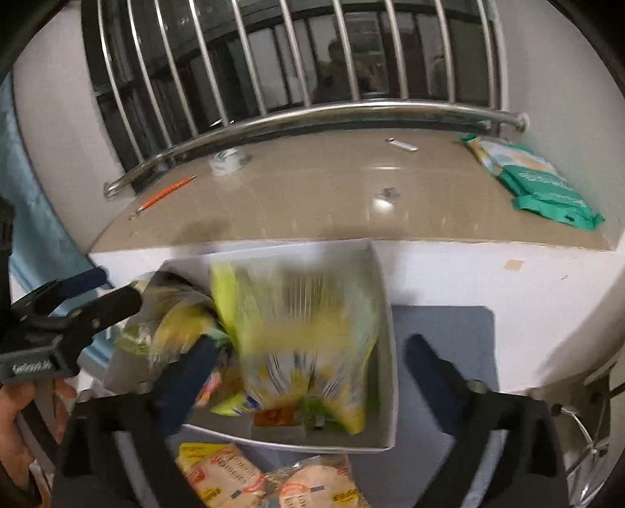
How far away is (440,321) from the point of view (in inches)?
11.44

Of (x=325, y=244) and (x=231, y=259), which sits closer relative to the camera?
(x=325, y=244)

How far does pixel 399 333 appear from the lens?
0.29 metres

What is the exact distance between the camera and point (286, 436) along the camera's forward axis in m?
0.22

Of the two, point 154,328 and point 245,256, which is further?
point 245,256

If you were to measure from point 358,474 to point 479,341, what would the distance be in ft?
0.73

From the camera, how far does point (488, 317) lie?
27.4 cm

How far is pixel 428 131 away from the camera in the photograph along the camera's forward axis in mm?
552

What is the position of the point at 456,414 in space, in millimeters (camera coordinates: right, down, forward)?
(51, 49, 60)

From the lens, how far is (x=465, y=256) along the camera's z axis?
0.24 meters

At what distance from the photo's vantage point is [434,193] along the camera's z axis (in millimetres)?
303

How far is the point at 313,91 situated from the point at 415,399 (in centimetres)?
69.6

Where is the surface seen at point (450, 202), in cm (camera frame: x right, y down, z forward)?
(19.8, -9.3, 28.2)

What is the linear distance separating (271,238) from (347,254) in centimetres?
9.4

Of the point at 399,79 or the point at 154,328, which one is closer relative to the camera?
the point at 154,328

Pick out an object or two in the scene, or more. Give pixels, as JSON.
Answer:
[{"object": "yellow bag", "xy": [301, 332]}]

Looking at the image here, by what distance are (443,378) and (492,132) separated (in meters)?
0.85

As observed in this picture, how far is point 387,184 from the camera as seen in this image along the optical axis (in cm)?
34.1
